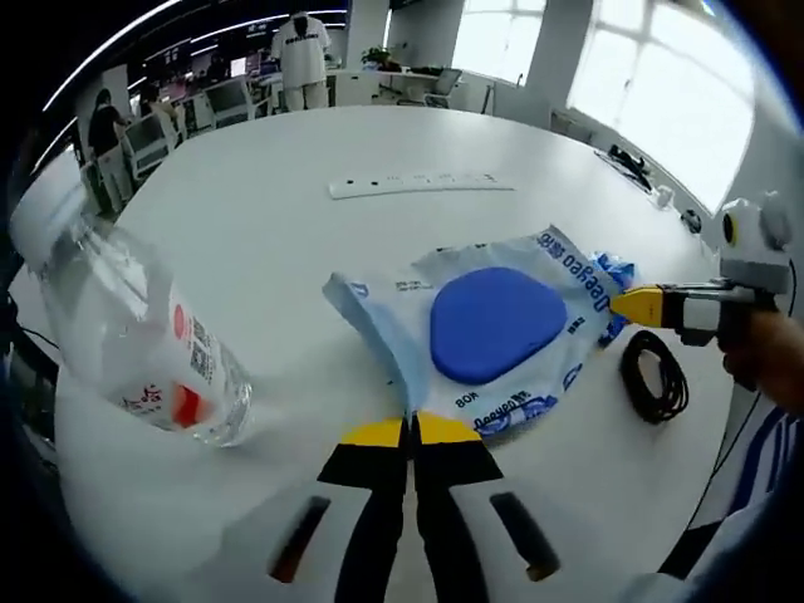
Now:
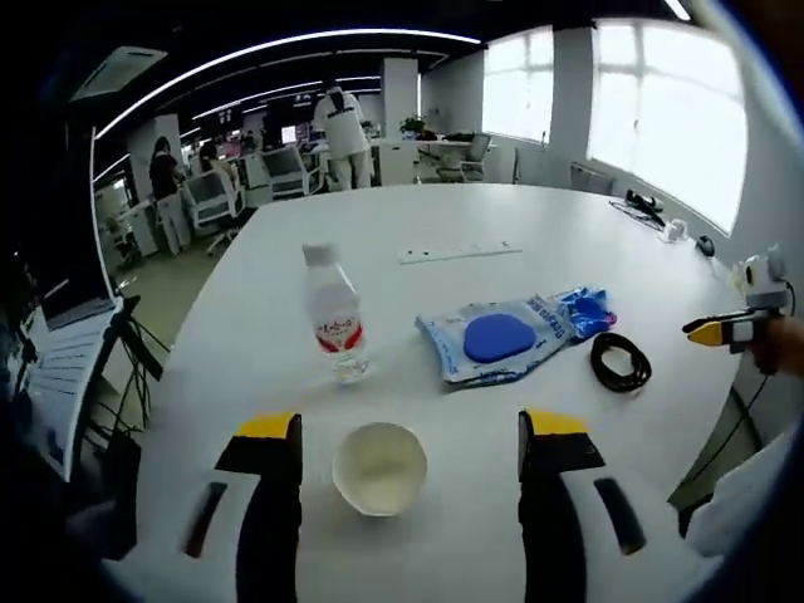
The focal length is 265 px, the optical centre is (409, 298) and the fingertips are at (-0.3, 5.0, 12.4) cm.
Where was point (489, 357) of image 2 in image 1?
[481, 370]
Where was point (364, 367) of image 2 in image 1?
[238, 421]
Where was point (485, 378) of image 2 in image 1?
[487, 427]
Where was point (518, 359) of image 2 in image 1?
[543, 368]
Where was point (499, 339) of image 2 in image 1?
[497, 326]
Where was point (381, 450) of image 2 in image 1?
out of view
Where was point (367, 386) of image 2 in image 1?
[260, 448]
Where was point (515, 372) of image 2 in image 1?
[544, 398]
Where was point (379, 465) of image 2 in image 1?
out of view
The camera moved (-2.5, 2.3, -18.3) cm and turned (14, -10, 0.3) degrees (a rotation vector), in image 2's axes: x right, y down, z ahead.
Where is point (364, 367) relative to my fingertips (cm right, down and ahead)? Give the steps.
In image 1: (238, 421)
Lens distortion: too large to triangulate
Depth: about 30.0 cm
Right of the camera: about -5.3 cm
Down from the camera: about 8.1 cm
From the fingertips = (right, down, depth) - fingertips = (-5.3, 8.1, 30.0) - (-0.3, 5.0, 12.4) = (-5.0, 3.1, 17.6) cm
Would the fingertips close on that exact spot? no
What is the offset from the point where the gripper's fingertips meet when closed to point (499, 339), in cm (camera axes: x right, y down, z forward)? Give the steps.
In image 1: (497, 326)
Lens distortion: small
Without the rotation = (497, 326) rotated by (-14, 10, -0.3) degrees = (560, 399)
Shift in x = 560 - 499 = 61 px
Pixels from centre = 560 - 409 = 151 px
Depth = (focal length * move right - pixels from centre * move ahead) / shift = (265 * (-2.5) - 151 * (-18.3)) / 61 = (-662.5 - (-2763.3)) / 61 = 2100.8 / 61 = 34.4 cm
Right of the camera: about 12.2 cm
Down from the camera: about 5.6 cm
From the fingertips = (right, down, depth) - fingertips = (12.2, 5.6, 34.4) - (-0.3, 5.0, 12.4) = (12.5, 0.6, 22.0) cm
Would the fingertips close on that exact spot? no
